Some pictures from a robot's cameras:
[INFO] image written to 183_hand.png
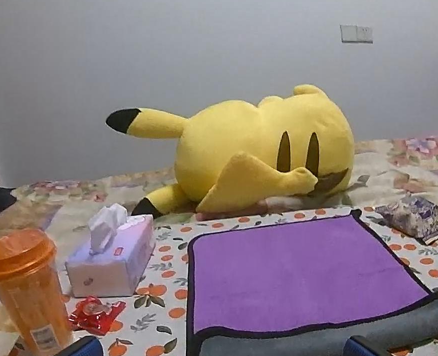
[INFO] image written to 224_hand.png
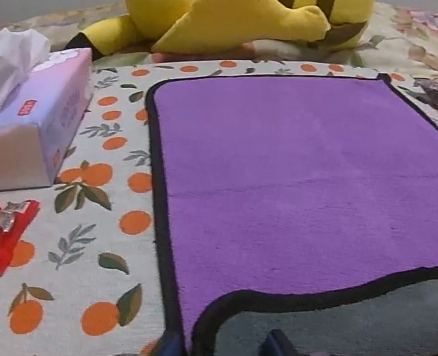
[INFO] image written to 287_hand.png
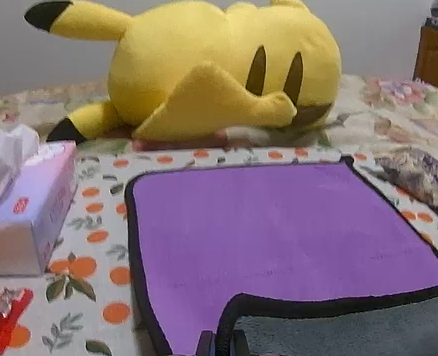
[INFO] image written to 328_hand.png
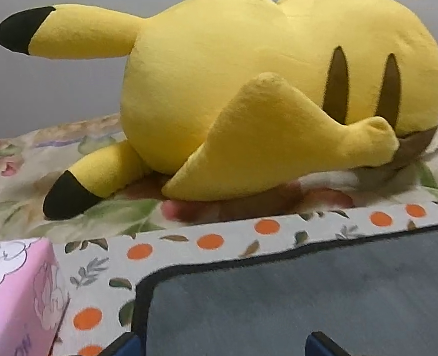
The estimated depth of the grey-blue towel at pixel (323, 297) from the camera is 0.2 m.
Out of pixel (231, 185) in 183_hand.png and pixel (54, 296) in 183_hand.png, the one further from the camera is pixel (231, 185) in 183_hand.png.
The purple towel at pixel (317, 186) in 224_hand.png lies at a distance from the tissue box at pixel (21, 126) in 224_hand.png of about 0.2 m.
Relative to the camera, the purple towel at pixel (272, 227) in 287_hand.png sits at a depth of 0.4 m.
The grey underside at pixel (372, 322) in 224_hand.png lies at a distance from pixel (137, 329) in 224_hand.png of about 0.1 m.
